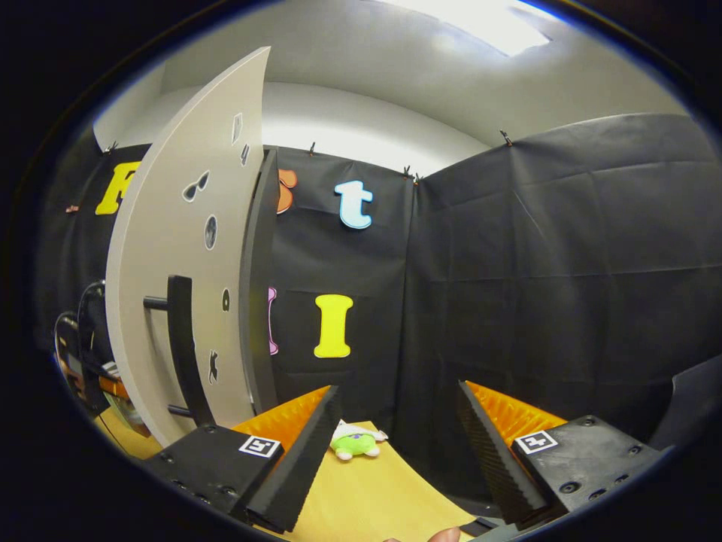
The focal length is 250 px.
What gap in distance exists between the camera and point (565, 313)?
0.489 metres

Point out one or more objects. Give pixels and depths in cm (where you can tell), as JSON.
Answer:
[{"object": "little green plush toy", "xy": [356, 443], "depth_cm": 54.2}, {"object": "door", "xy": [192, 248]}]

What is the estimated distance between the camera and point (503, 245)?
734mm

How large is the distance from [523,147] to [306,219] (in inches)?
38.25

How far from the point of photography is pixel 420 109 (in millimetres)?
1595

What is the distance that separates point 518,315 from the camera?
642mm

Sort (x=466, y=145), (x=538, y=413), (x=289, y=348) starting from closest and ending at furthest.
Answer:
(x=538, y=413) → (x=289, y=348) → (x=466, y=145)

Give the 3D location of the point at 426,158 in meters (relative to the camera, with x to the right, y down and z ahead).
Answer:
(0.458, -0.954, 1.563)

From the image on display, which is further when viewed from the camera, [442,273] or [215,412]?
[442,273]

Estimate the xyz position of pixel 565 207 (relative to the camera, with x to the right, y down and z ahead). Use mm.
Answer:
(607, -230, 512)

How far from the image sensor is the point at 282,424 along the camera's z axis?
0.092 meters

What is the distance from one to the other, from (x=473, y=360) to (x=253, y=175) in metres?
0.950

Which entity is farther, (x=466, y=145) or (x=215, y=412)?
(x=466, y=145)

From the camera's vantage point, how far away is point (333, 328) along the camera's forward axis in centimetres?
106.8

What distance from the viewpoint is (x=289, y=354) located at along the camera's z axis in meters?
0.948

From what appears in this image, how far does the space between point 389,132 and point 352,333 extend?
1.468 meters

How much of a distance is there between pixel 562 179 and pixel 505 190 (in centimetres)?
24.3

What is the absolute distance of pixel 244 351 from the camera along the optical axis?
401 mm
